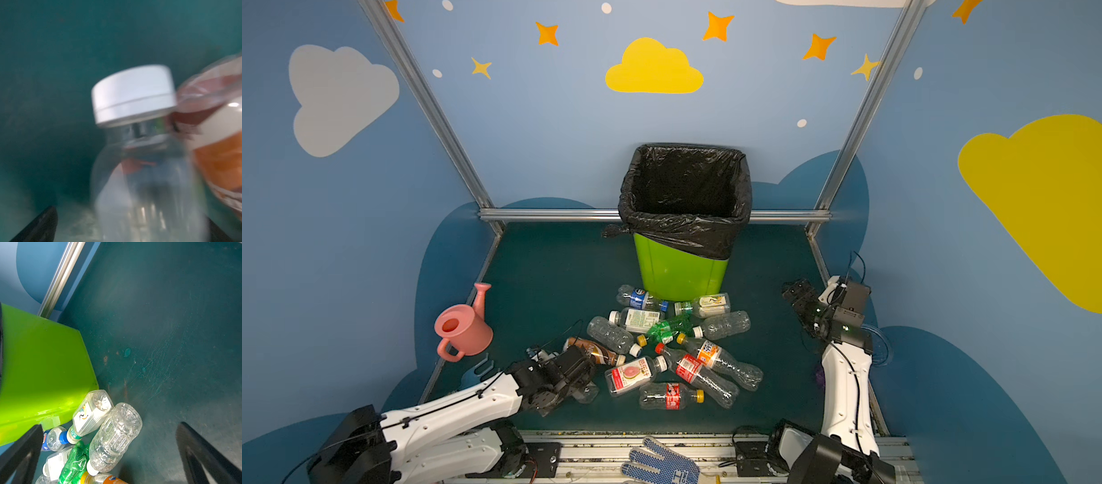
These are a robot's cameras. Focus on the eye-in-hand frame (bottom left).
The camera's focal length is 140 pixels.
(1) By how much should the gripper move forward to bring its tips level with the bin seen at 40,367? Give it in millimeters.
Solution: ~168 mm.
(2) How far left or right of the fingertips is the bin seen at 40,367? Give it in millimeters.
Solution: Left by 124 mm.
